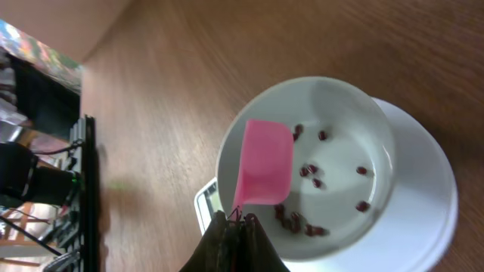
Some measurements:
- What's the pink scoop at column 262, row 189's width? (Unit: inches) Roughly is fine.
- Probably around 1 inch.
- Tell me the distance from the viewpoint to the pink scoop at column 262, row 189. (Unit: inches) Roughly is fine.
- Around 5 inches.
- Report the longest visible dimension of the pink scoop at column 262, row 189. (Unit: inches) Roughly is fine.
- around 2 inches
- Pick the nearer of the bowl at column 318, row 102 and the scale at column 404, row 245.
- The scale is nearer the lens.
